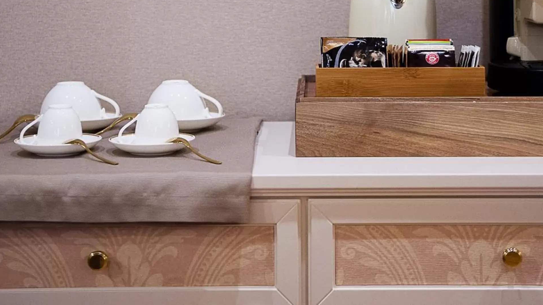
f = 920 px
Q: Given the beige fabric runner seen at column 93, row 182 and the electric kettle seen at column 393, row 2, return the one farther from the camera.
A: the electric kettle
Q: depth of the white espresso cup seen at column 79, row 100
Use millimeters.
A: roughly 1409 mm
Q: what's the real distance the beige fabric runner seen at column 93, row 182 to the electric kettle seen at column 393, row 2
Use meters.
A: roughly 0.511 m
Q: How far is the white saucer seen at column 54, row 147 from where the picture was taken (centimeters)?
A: roughly 126.1 cm
